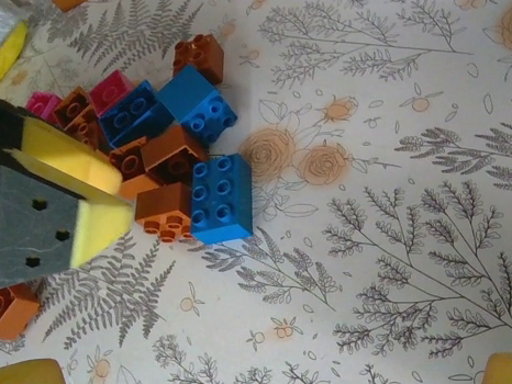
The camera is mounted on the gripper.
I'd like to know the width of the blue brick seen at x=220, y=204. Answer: 3.5 cm
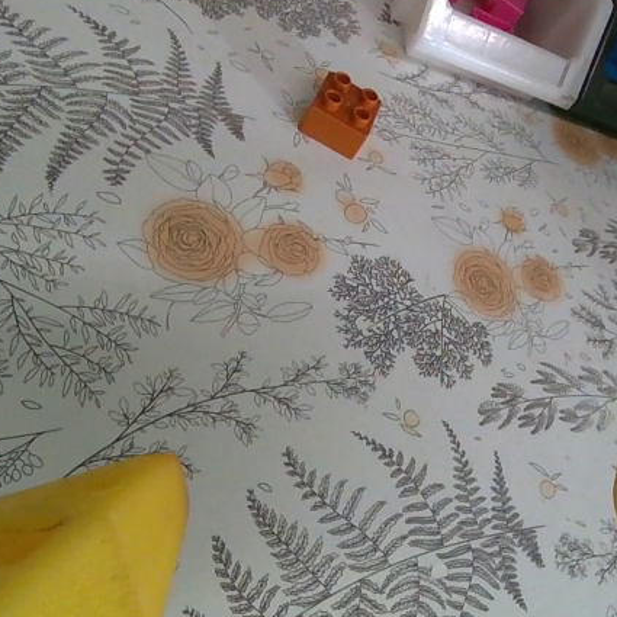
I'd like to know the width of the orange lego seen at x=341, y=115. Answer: 3.1 cm
